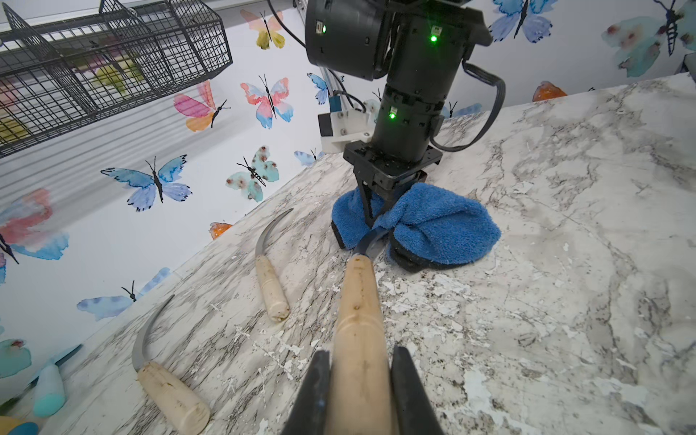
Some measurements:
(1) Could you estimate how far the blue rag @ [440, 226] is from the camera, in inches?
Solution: Around 9.4 inches.
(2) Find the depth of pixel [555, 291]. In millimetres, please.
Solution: Around 188 millimetres.
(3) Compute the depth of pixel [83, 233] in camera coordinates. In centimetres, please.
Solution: Around 44.0 centimetres.
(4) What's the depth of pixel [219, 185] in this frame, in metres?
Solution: Around 0.594 metres.
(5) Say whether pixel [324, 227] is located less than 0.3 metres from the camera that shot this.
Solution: Nope.
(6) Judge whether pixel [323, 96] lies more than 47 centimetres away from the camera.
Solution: Yep.
